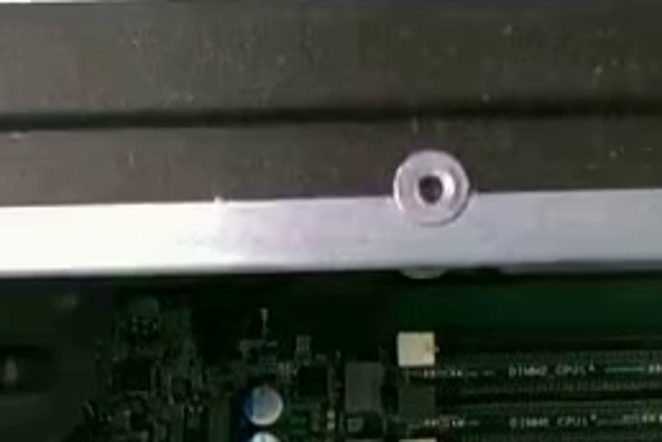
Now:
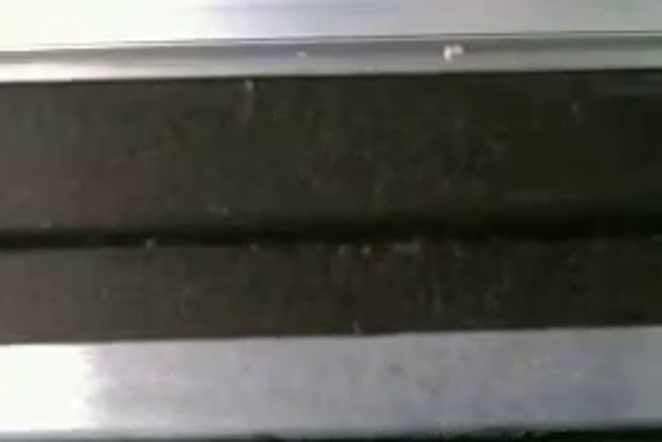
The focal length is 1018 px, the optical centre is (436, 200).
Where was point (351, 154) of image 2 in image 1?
moved
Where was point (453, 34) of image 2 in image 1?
out of view
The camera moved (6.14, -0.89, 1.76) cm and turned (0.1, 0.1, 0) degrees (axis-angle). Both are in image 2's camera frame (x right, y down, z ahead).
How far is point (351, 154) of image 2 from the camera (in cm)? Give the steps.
Same point in image 1: it moved, so can't triangulate
Depth ≈ 5.1 cm
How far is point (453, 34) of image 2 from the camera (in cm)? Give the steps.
Same point in image 1: out of view, so can't triangulate
Depth ≈ 23.4 cm
